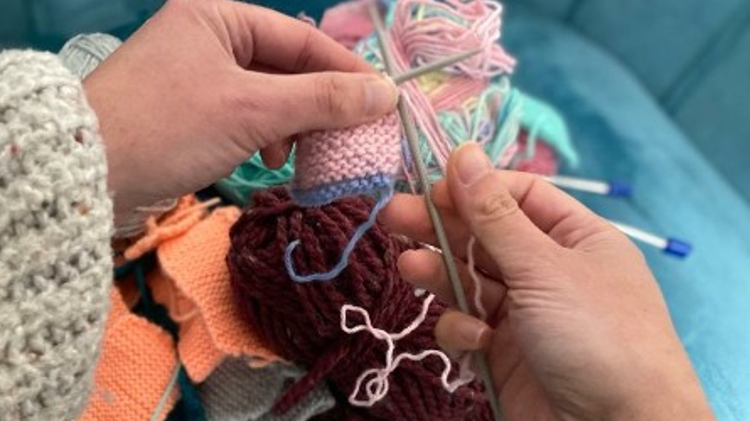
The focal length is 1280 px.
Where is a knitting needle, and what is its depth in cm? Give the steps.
Location: (433, 66)
Opposite edges: (393, 79), (481, 49)
Size in pixels = √((481 - 393)² + (79 - 49)²) = 93 px
Real size ≈ 4.7 cm
Depth = focal length · real size / size in pixels = 1280 · 4.7 / 93 = 64.7 cm
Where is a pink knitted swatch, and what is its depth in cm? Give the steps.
Location: (348, 162)
Opposite edges: (292, 184), (398, 142)
Size in pixels = √((398 - 292)² + (184 - 142)²) = 114 px
Real size ≈ 5.6 cm
Depth = focal length · real size / size in pixels = 1280 · 5.6 / 114 = 62.9 cm
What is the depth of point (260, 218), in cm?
70.9
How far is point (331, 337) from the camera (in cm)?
70.1
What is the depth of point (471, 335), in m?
0.609
